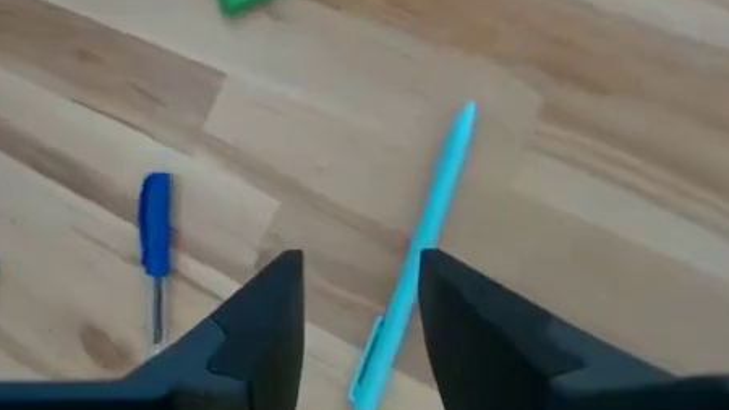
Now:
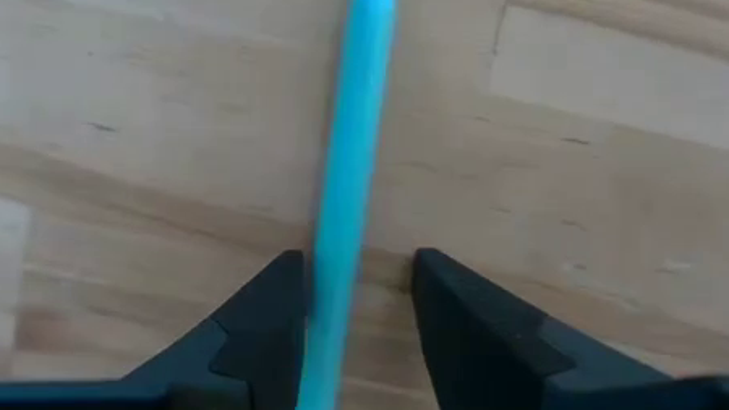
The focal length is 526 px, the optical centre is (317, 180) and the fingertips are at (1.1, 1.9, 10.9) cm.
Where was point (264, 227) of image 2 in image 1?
[380, 228]
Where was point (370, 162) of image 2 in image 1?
[443, 210]
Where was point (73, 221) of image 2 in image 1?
[297, 211]
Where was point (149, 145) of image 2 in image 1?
[339, 181]
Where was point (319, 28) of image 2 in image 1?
[429, 144]
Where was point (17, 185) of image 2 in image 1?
[276, 190]
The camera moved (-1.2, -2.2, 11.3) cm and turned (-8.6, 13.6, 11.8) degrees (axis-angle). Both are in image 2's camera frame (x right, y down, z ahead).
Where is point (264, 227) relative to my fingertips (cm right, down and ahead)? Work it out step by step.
Same point in image 1: (380, 228)
Lens distortion: small
With the camera's turn undone = (380, 228) rotated by (8.6, -13.6, -11.8) degrees = (256, 148)
Shift in y = 148 - 227 = -79 px
Pixels from centre = 148 - 180 = -32 px
Depth = (focal length × move down - pixels from centre × move ahead) / shift = (526 × (-2.2) - (-32) × 11.3) / (-79) = (-1157.2 - (-361.6)) / (-79) = -795.6 / (-79) = 10.1 cm
Right of the camera = (x - centre x) × depth / focal length = (264 - 317) × 10.1 / 526 = -1.0 cm
Down from the camera = (y - centre y) × depth / focal length = (227 - 180) × 10.1 / 526 = 0.9 cm
From the fingertips = (right, down, depth) - fingertips = (-1.0, 0.9, 10.1) - (1.1, 1.9, 10.9) = (-2.1, -1.0, -0.8) cm
If I closed now, would that point be between the fingertips? maybe
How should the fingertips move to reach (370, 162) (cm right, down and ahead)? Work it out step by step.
Same point in image 1: (443, 210)
Lens distortion: small
With the camera's turn undone = (443, 210) rotated by (8.6, -13.6, -11.8) degrees = (312, 118)
Shift in x = 312 - 370 = -58 px
Pixels from centre = 312 - 317 = -5 px
Depth = (focal length × move right - pixels from centre × move ahead) / shift = (526 × (-1.2) - (-5) × 11.3) / (-58) = (-631.2 - (-56.5)) / (-58) = -574.7 / (-58) = 9.9 cm
Right of the camera = (x - centre x) × depth / focal length = (370 - 317) × 9.9 / 526 = 1.0 cm
Down from the camera = (y - centre y) × depth / focal length = (162 - 180) × 9.9 / 526 = -0.3 cm
From the fingertips = (right, down, depth) - fingertips = (1.0, -0.3, 9.9) - (1.1, 1.9, 10.9) = (-0.1, -2.2, -1.0) cm
If I closed now, would that point be between the fingertips? no
